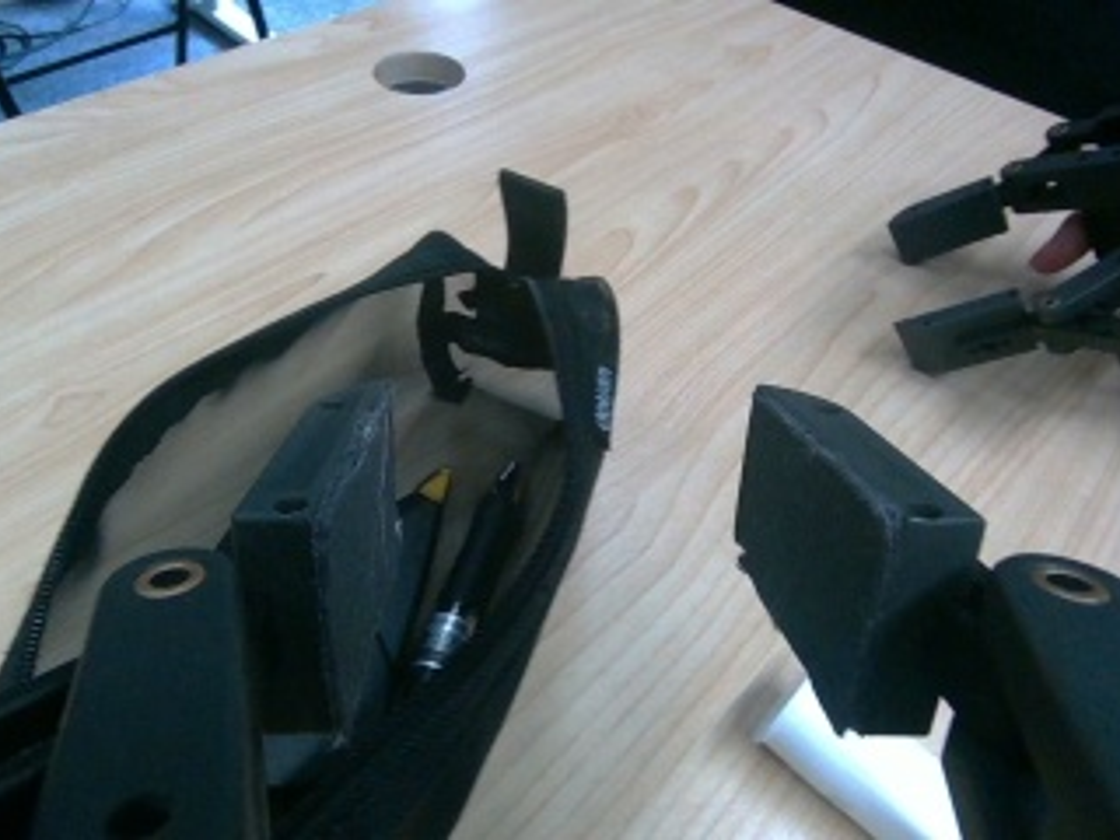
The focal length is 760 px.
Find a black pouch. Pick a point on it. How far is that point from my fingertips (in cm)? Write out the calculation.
Where the fingertips would meet: pixel (565, 471), depth ≈ 11.4 cm
Black pouch: pixel (456, 351), depth ≈ 25.4 cm
Ahead = object depth - fingertip depth = 25.4 - 11.4 = 14.0 cm
Right of the fingertips ≈ -2.4 cm
Down from the fingertips ≈ -3.0 cm
Distance = √(ahead² + right² + down²) = √(14.0² + (-2.4)² + (-3.0)²) = 14.5 cm
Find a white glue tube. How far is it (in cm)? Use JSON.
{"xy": [880, 775], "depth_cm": 17.1}
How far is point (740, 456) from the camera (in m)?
0.253
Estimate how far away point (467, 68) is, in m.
0.415
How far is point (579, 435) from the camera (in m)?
0.158
